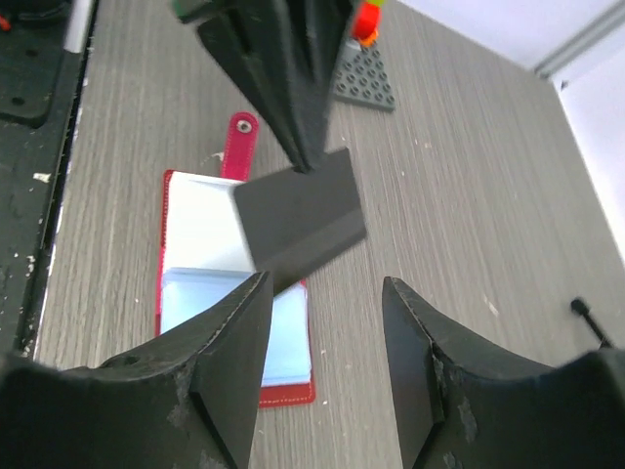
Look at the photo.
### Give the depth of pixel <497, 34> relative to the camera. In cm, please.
68.8

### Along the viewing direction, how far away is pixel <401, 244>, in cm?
38.7

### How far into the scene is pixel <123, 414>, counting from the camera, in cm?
5.1

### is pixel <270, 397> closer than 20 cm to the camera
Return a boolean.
False

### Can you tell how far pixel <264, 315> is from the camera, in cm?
13.8

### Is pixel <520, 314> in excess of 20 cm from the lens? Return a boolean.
True

